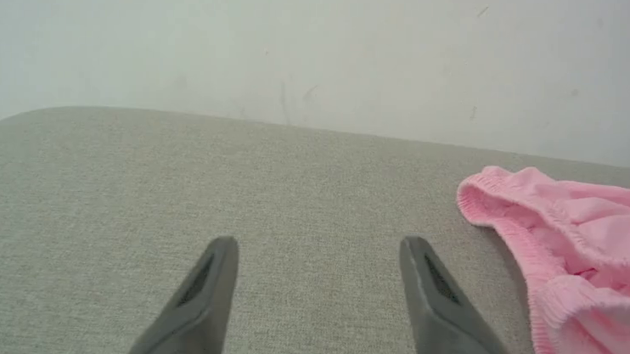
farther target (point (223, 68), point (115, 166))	Point (223, 68)
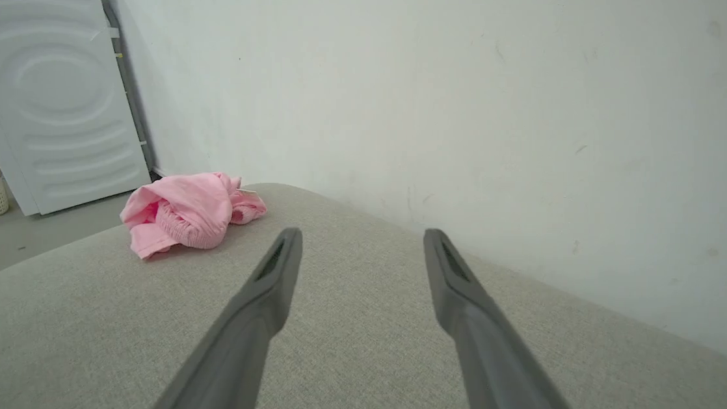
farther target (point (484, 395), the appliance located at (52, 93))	The appliance located at (52, 93)
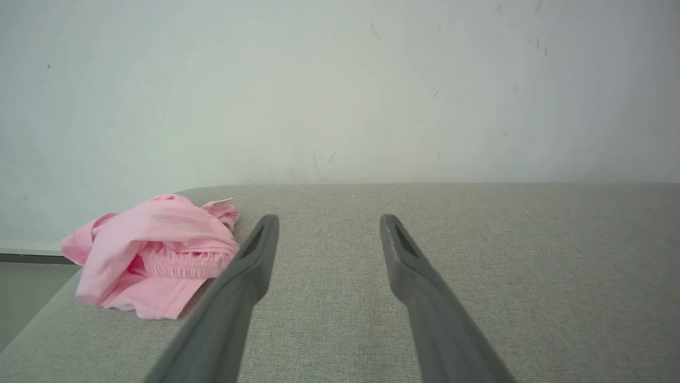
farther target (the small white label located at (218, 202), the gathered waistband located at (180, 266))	The small white label
